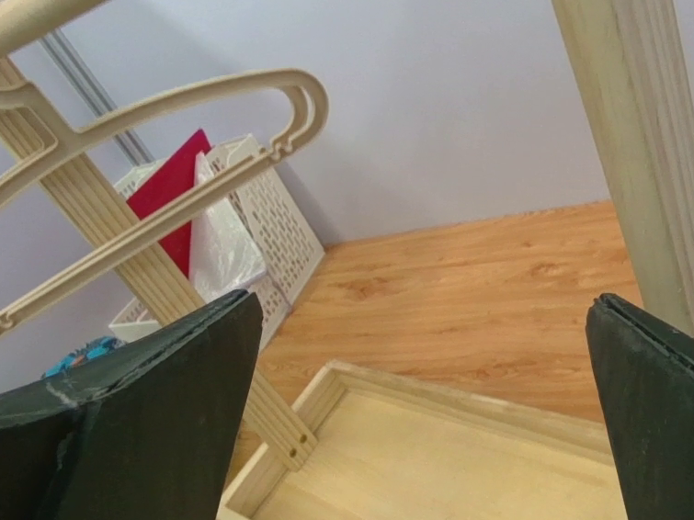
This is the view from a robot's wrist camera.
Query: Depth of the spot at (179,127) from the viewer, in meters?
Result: Somewhere near 1.147 m.
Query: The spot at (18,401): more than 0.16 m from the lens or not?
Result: no
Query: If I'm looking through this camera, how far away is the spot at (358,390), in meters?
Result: Somewhere near 0.807 m.
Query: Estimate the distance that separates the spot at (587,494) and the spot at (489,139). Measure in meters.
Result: About 0.540 m apart.
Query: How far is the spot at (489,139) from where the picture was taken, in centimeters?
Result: Roughly 89.7 cm from the viewpoint.
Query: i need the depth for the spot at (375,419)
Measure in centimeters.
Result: Around 76.2 cm.
